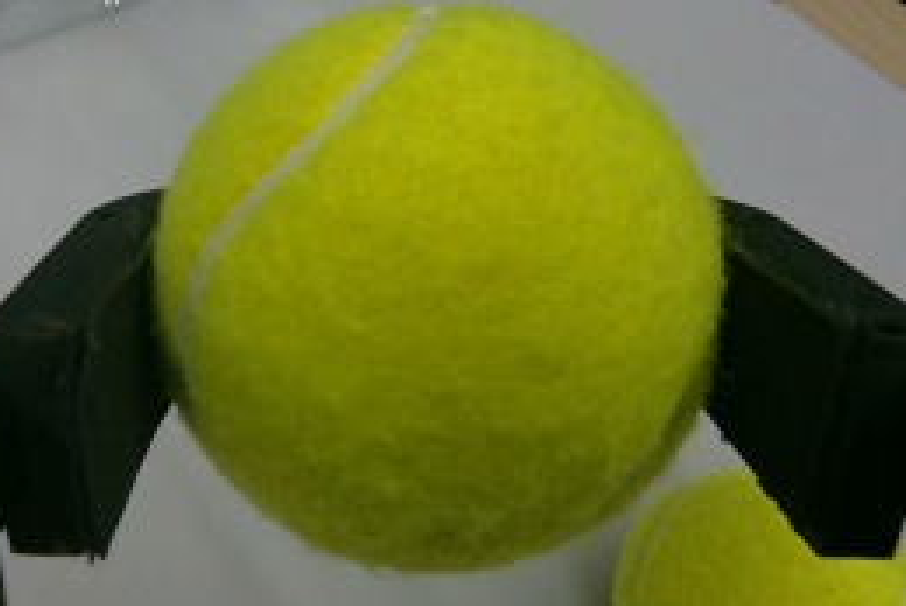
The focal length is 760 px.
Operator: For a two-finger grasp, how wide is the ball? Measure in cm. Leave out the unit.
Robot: 6
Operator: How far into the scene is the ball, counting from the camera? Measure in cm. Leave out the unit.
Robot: 7
